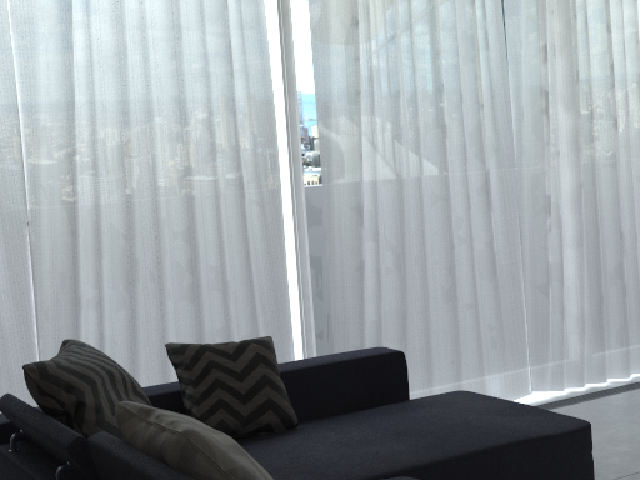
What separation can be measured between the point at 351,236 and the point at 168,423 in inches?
96.3

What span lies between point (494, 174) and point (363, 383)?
1542 millimetres

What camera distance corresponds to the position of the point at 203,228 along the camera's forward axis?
15.8 feet

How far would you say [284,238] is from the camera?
4.95m

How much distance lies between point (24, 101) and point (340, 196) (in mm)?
1457

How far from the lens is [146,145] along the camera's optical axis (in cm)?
464

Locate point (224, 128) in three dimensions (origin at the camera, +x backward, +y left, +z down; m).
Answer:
(-4.81, 0.41, -0.49)

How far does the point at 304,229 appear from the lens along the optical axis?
5.08 meters

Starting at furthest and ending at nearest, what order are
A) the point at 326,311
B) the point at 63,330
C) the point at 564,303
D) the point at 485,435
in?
1. the point at 564,303
2. the point at 326,311
3. the point at 63,330
4. the point at 485,435

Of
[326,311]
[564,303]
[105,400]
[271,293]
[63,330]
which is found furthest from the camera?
[564,303]

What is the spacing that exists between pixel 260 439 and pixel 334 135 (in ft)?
5.37

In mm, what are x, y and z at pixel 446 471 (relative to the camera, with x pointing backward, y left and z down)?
(-3582, -412, 748)

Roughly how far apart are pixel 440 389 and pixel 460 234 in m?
0.76

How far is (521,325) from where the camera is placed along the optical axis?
5542mm

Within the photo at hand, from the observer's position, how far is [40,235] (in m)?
4.44

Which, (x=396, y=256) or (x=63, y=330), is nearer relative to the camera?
(x=63, y=330)

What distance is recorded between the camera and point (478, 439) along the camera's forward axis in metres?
3.74

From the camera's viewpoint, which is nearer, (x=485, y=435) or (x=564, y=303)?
(x=485, y=435)

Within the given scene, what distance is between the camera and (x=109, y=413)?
11.4ft

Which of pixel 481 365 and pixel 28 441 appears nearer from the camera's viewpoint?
pixel 28 441

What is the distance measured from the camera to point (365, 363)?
4407 mm

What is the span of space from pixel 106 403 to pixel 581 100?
3272 millimetres

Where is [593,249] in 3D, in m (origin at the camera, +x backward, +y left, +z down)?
(-5.77, -1.45, 0.05)
